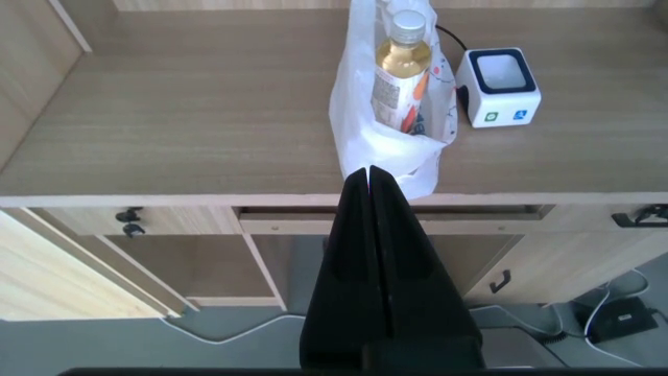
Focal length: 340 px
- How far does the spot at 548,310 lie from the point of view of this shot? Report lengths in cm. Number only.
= 109.9
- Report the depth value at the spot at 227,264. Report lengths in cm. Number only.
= 110.5
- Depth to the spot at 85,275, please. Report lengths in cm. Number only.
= 76.9
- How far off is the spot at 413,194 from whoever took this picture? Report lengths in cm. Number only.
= 46.1
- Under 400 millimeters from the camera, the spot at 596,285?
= no
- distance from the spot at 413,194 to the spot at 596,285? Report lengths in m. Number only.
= 0.701
